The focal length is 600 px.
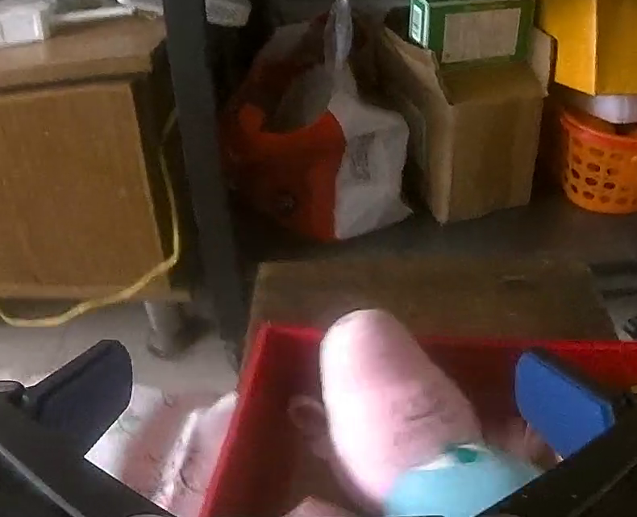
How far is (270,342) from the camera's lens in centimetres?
30.0

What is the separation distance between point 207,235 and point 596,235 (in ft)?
1.417

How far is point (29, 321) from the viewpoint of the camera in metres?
0.594

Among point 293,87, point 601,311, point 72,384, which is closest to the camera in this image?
point 72,384

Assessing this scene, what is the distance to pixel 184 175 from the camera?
22.76 inches

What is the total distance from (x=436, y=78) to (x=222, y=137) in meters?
0.218

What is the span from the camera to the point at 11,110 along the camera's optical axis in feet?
1.607

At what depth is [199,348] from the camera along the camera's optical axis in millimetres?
722

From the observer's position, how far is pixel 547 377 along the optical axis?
0.120m

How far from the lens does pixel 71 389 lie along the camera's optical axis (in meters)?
0.107

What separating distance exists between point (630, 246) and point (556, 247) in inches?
3.71

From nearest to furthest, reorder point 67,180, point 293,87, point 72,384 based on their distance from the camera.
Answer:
point 72,384 < point 67,180 < point 293,87

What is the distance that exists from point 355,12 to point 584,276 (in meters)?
0.372

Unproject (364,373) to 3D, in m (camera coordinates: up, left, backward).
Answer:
(-0.050, -0.020, -0.258)

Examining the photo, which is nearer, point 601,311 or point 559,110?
point 601,311

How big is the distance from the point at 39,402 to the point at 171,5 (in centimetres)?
40.8

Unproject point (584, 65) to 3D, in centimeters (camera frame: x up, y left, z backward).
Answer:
(18.4, -25.9, -52.5)

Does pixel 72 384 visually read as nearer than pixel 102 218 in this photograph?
Yes

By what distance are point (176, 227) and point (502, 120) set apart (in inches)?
13.83

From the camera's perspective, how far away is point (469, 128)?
0.593m

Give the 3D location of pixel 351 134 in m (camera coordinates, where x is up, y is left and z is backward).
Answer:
(0.119, -0.032, -0.570)

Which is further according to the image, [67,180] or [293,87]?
[293,87]

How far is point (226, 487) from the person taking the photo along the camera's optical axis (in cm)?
24.0
